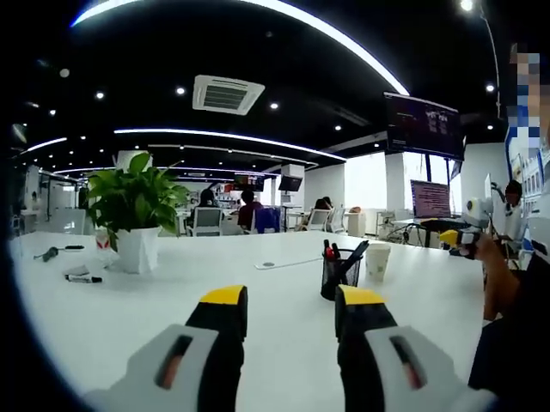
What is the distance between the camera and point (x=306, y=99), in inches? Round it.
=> 110 inches
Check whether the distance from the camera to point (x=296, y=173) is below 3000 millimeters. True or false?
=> False
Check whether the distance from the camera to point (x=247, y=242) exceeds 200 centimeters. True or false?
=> False
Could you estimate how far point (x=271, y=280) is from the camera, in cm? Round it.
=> 45 centimeters
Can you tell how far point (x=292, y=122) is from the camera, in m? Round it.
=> 3.74 meters
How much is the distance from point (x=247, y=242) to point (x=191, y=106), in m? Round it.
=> 3.18 meters
